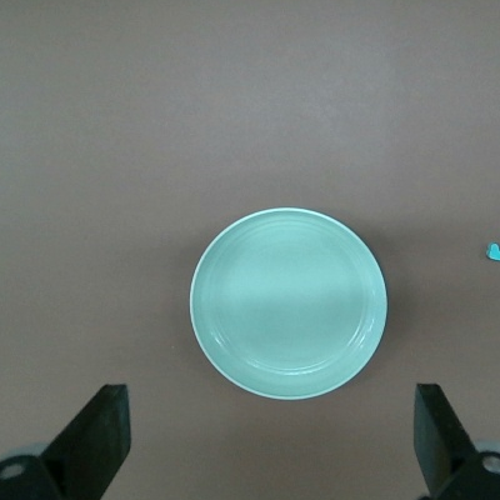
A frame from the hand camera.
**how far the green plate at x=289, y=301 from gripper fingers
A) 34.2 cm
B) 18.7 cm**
A

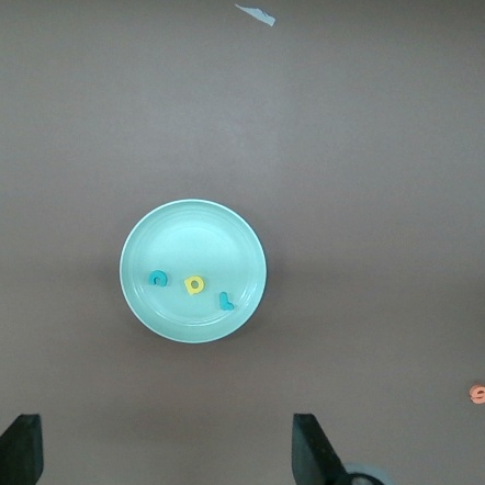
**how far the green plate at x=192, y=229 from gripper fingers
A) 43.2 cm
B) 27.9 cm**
A

